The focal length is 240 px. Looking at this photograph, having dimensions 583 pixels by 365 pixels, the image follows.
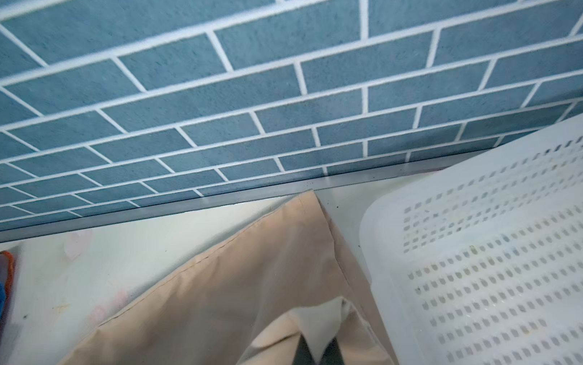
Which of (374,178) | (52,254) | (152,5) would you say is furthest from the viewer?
(52,254)

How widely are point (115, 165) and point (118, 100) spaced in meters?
0.123

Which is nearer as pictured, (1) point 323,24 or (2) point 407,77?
(1) point 323,24

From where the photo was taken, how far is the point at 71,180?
0.386m

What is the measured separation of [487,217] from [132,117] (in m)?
0.416

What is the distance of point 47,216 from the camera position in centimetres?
47.4

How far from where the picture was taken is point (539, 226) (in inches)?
10.01

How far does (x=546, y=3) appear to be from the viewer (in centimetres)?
18.5

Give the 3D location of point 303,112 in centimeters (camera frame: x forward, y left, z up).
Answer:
(28.1, -1.6, 7.4)

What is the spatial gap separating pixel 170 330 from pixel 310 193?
0.812ft

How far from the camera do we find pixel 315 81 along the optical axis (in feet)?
0.818

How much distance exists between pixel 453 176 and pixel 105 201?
1.689ft

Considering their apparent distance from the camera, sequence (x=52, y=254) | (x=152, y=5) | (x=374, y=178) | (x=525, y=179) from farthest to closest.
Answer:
1. (x=52, y=254)
2. (x=374, y=178)
3. (x=525, y=179)
4. (x=152, y=5)

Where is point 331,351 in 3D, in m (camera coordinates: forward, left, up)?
(0.075, -0.013, -0.051)

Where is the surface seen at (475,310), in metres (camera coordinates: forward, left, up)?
(0.234, -0.196, -0.127)

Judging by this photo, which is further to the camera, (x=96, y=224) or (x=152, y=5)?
(x=96, y=224)

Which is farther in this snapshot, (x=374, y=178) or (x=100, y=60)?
(x=374, y=178)

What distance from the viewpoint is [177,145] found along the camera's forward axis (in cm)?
32.9

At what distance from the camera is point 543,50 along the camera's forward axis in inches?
8.45

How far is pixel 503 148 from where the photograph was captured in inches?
8.03

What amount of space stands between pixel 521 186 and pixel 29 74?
48.8 centimetres

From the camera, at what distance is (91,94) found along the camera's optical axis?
0.872 ft

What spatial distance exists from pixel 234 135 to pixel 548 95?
367 mm
